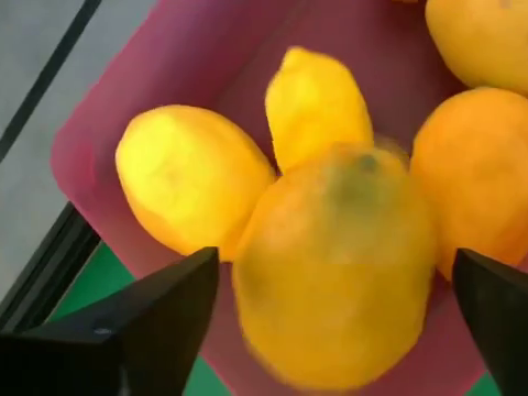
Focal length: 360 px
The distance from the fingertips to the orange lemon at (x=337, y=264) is 0.7 centimetres.
